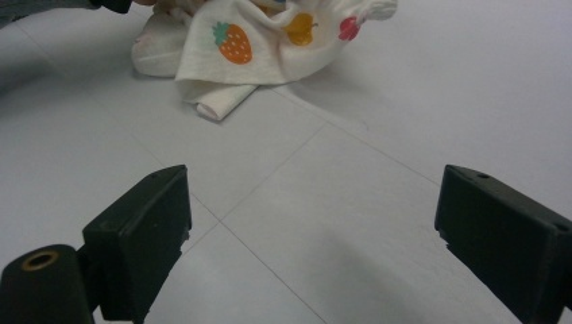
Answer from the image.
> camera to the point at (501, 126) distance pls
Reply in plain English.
7.1 inches from the camera.
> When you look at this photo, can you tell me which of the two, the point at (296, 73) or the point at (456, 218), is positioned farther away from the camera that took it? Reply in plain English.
The point at (296, 73), it's more distant.
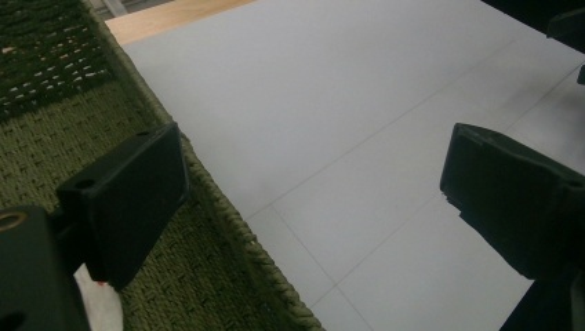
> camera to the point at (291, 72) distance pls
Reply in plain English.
15.1 inches from the camera.
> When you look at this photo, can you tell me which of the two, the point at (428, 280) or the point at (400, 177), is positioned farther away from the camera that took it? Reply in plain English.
The point at (400, 177), it's more distant.
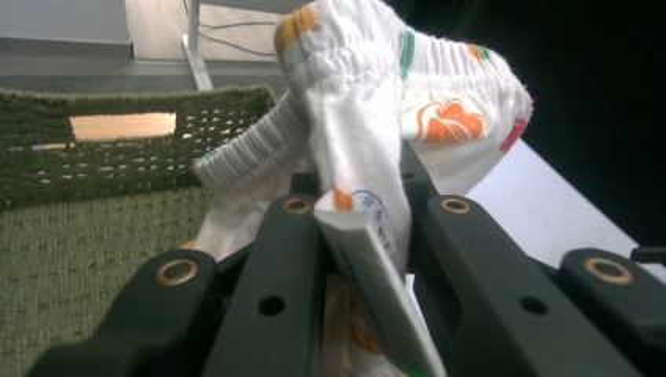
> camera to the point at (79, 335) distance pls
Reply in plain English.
9.6 inches from the camera.
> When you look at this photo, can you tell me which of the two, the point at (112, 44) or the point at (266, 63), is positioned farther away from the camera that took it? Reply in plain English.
The point at (266, 63), it's more distant.
